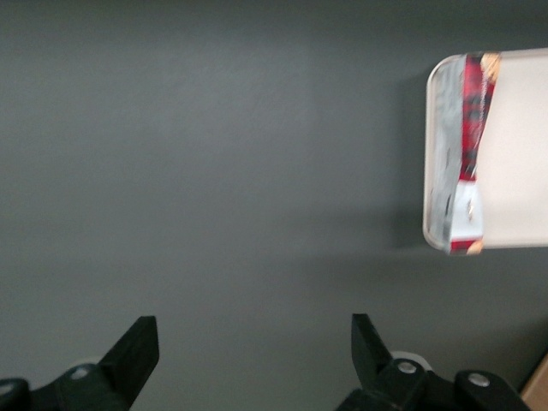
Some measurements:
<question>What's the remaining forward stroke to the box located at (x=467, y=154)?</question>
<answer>Close to 10.2 inches.</answer>
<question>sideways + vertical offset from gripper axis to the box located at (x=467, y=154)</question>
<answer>Move the gripper 9.8 inches to the right and 3.1 inches up.</answer>
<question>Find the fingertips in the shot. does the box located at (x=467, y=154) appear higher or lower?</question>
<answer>In the shot, the box located at (x=467, y=154) appears higher than the fingertips.</answer>
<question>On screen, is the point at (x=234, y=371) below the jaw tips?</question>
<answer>Yes.</answer>
